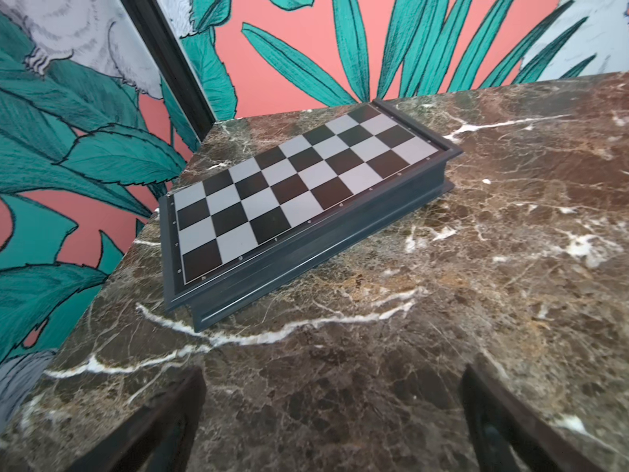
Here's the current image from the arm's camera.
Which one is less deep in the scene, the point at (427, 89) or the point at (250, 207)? Between the point at (427, 89) and the point at (250, 207), the lens is nearest to the point at (250, 207).
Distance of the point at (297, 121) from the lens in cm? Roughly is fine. The distance between the lens and the point at (297, 121) is 39 cm.
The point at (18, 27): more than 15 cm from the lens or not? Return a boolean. True
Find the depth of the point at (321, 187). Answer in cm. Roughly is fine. The point at (321, 187) sits 23 cm from the camera.
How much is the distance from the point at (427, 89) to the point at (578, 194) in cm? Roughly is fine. distance from the point at (427, 89) to the point at (578, 194) is roughly 25 cm
